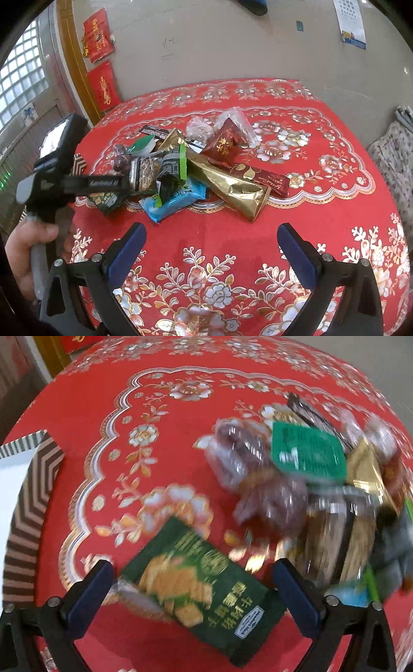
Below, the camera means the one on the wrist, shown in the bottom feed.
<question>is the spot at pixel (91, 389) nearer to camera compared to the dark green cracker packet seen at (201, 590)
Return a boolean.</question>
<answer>False</answer>
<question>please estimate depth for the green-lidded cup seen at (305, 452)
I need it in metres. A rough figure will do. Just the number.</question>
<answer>0.10</answer>
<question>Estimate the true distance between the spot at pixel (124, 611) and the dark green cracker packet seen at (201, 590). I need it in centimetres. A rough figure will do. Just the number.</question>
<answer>5</answer>
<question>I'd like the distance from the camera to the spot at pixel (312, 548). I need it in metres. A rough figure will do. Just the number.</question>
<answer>0.09</answer>
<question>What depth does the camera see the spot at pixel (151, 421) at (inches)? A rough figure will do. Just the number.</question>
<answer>6</answer>
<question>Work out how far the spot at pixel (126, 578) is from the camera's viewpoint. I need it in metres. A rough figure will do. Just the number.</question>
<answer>0.10</answer>
